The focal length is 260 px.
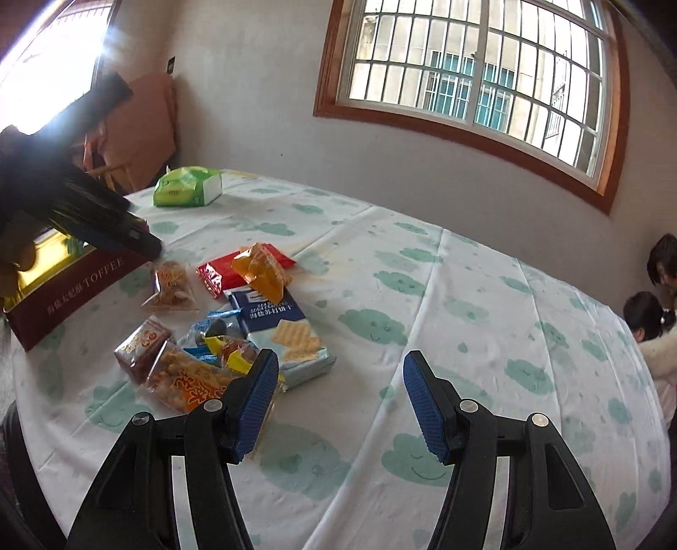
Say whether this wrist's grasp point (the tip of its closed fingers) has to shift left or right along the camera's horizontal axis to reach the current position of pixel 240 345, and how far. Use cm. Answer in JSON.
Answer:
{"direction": "left", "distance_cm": 6.6}

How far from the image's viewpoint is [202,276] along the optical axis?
263 mm

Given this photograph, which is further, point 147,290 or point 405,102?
point 405,102

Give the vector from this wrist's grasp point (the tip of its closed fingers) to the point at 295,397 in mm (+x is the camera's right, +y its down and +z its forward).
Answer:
(-32, 42, 43)

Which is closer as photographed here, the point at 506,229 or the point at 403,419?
the point at 403,419

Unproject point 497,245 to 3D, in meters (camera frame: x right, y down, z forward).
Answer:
(0.716, -0.189, 1.020)

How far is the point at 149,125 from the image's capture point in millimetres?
1437

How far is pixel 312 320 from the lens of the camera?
24.1 centimetres

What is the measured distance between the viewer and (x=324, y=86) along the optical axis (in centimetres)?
105.3

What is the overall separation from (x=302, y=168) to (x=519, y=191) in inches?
43.88

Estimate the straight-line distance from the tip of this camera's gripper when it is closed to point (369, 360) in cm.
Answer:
8.9

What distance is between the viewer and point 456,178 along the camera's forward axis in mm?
991

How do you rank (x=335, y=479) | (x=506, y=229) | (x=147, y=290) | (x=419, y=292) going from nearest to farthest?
(x=335, y=479) < (x=147, y=290) < (x=419, y=292) < (x=506, y=229)

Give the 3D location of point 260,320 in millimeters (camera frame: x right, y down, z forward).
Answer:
(-66, 28, 207)

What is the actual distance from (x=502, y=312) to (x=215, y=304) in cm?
34.3

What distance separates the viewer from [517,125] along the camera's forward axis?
88.4cm

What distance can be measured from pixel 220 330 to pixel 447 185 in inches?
44.27

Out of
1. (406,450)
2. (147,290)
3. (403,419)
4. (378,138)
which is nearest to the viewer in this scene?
(406,450)

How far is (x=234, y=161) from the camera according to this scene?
5.100 feet

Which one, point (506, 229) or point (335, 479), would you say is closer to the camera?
point (335, 479)

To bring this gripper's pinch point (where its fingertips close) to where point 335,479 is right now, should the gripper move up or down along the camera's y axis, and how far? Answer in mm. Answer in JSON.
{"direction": "down", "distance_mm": 79}

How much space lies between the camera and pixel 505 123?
0.911m

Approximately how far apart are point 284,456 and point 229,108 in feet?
6.451

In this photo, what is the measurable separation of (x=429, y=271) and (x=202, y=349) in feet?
0.985

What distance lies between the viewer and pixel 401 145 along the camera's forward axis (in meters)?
1.044

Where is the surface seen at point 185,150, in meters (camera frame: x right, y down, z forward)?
(-1.333, -1.186, 1.746)

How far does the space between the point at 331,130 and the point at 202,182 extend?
0.977 meters
